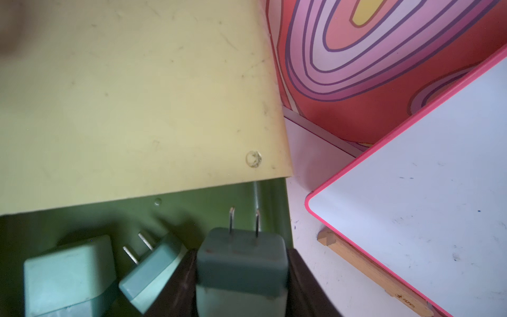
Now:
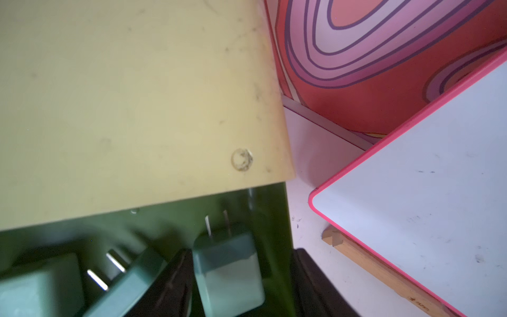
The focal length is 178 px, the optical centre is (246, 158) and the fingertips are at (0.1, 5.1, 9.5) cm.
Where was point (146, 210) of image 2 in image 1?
[168, 202]
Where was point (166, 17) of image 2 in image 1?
[195, 54]
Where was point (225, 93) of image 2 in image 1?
[239, 112]
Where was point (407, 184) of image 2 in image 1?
[392, 188]
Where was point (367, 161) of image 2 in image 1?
[356, 167]
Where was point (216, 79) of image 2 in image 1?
[233, 101]
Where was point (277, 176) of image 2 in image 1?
[280, 172]
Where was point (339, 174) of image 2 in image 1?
[333, 178]
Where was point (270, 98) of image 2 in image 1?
[274, 113]
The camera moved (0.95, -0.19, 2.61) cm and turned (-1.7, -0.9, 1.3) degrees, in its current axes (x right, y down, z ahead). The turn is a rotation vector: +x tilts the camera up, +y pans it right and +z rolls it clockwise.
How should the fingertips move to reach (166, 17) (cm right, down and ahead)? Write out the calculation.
Same point in image 1: (195, 54)
Lens distortion: small
Without the rotation = (195, 54) rotated by (1.7, 0.9, -1.3) degrees = (195, 48)
Shift in y = 48 - 17 = 31 px
Pixels from centre = 48 - 158 = -110 px
Depth = (focal length * move down - pixels from centre * move ahead) / shift = (178 * (-0.19) - (-110) * 2.61) / 31 = (-33.82 - (-287.1)) / 31 = 253.28 / 31 = 8.2 cm
Right of the camera ~ -3.7 cm
Down from the camera ~ -6.0 cm
From the fingertips = (right, down, depth) - fingertips = (-3.7, -6.0, 8.2) - (0.1, 5.1, 9.5) = (-3.8, -11.1, -1.3) cm
Is that point where the fingertips would close? no
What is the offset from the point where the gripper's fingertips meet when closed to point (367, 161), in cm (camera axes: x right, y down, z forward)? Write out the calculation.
Same point in image 1: (356, 167)
Lens distortion: small
Without the rotation = (356, 167) rotated by (1.7, 0.9, -1.3) degrees = (360, 159)
Shift in x = 360 - 367 = -7 px, too small to triangulate
Depth by eye ~ 19.9 cm
Right of the camera = (x - centre x) * depth / focal length = (367 - 246) * 19.9 / 178 = 13.5 cm
Down from the camera = (y - centre y) * depth / focal length = (161 - 158) * 19.9 / 178 = 0.3 cm
From the fingertips = (right, down, depth) - fingertips = (13.5, 0.3, 19.9) - (0.1, 5.1, 9.5) = (13.4, -4.8, 10.4) cm
Is that point where the fingertips would close? no
